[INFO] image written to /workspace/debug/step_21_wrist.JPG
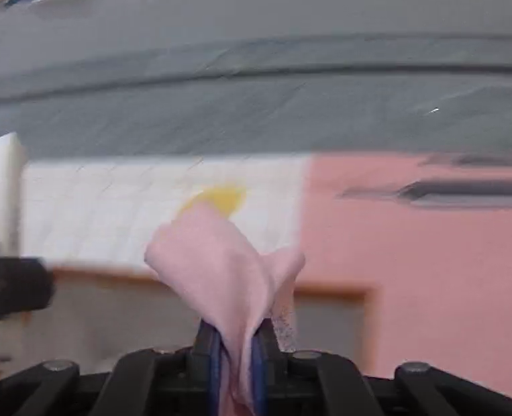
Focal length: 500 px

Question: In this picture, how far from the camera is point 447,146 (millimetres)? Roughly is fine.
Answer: 1080

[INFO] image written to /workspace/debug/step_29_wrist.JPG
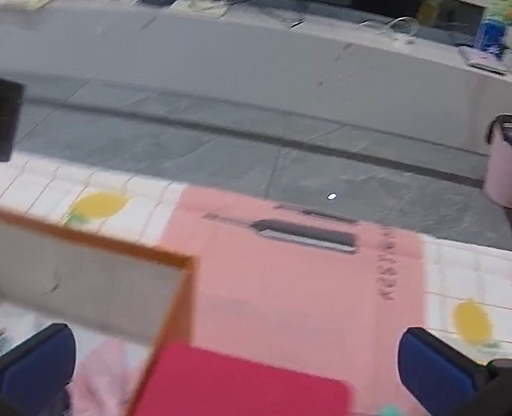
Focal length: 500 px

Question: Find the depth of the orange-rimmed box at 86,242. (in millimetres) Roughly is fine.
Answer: 365

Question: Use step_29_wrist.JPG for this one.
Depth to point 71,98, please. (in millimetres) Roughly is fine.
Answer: 1652

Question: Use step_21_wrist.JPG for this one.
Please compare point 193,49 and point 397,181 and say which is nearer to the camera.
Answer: point 397,181

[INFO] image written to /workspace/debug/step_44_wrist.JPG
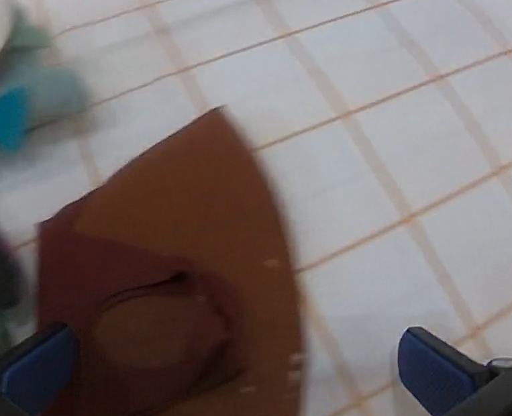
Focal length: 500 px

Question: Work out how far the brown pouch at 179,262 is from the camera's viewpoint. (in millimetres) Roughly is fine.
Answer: 155

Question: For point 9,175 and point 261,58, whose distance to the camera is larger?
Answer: point 261,58

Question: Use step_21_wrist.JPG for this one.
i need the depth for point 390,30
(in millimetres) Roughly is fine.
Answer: 1473

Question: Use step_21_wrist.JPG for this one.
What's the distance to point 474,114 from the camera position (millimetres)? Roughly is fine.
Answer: 1140

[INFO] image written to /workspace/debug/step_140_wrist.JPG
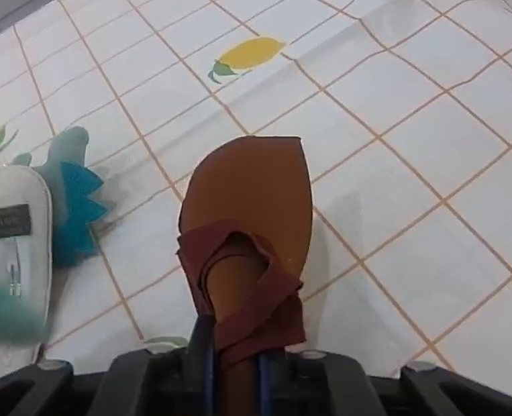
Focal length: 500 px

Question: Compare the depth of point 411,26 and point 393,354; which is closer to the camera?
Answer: point 393,354

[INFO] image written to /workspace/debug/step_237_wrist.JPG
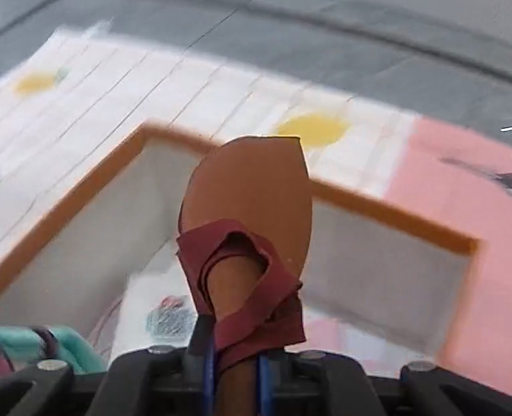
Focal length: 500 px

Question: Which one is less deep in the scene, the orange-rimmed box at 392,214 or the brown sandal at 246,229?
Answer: brown sandal

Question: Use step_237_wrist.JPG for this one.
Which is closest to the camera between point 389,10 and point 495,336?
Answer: point 495,336

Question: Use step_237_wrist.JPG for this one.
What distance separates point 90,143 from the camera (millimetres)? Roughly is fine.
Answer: 469

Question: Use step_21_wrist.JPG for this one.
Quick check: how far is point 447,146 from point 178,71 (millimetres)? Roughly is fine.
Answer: 885

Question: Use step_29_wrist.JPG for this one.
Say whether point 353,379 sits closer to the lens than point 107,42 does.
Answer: Yes

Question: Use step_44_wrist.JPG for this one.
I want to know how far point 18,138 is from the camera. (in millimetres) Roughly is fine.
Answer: 163

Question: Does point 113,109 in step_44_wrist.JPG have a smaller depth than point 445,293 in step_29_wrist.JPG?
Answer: Yes

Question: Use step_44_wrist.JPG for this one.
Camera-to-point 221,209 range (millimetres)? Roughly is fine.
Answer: 162

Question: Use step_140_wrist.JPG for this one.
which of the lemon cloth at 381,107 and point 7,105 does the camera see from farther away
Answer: point 7,105

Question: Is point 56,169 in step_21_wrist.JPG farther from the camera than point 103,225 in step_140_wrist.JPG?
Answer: Yes

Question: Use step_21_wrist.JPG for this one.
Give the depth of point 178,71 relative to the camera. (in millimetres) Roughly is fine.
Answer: 1561

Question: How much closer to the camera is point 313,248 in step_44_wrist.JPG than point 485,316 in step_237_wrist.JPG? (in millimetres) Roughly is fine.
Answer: 165

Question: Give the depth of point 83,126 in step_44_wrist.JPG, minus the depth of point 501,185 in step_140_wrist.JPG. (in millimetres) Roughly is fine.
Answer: -28

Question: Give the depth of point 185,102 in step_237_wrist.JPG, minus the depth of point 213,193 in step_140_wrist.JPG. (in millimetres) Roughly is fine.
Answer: 351

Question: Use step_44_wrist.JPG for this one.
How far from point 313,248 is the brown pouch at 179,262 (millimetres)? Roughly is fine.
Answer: 45

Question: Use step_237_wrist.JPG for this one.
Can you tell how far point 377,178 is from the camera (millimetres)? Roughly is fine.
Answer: 424

